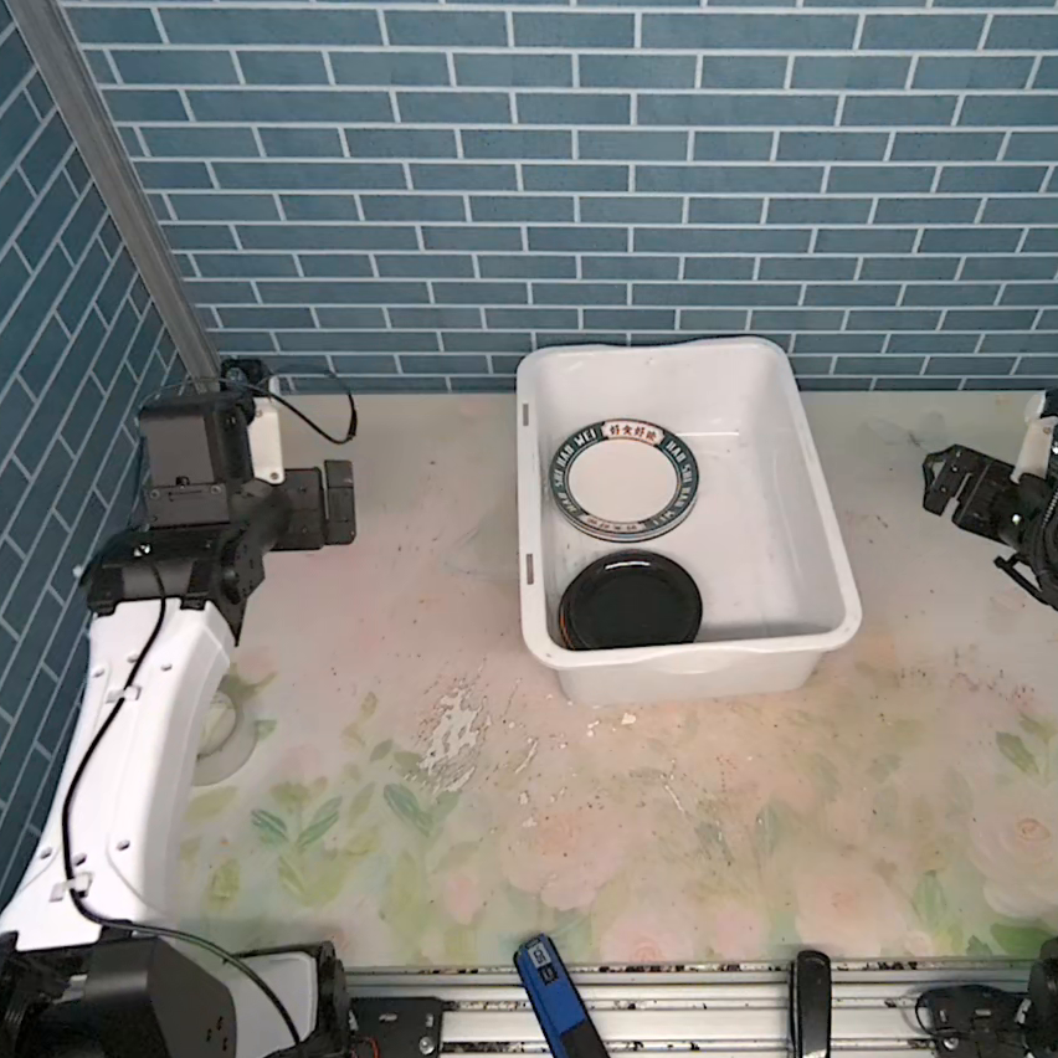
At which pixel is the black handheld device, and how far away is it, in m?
(811, 977), 0.750 m
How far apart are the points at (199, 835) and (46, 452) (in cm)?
40.0
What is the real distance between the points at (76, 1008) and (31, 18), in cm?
85.8
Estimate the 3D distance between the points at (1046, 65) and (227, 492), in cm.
87.4
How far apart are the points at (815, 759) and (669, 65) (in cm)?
71.3
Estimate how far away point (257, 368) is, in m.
0.683
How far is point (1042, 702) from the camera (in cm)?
96.9
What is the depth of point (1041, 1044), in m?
0.696
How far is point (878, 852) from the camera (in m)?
0.858
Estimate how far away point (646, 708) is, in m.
0.950
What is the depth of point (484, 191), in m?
1.037
